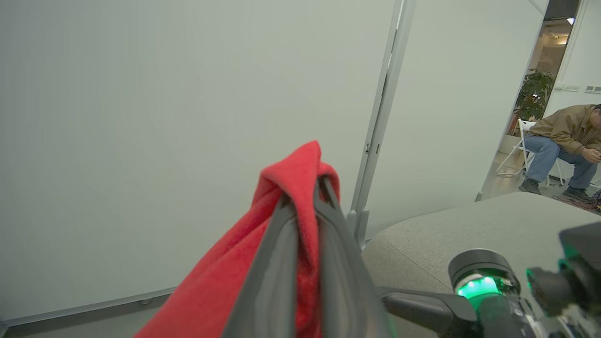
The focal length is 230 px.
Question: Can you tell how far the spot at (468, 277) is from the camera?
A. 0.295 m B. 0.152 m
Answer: B

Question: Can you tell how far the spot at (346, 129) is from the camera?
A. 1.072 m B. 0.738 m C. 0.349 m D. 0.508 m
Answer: B

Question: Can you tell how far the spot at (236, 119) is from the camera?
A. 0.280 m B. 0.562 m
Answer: B

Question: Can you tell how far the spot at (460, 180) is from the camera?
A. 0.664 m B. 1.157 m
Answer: B

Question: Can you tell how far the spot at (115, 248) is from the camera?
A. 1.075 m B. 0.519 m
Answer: B

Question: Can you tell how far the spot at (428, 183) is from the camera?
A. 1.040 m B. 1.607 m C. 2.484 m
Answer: A

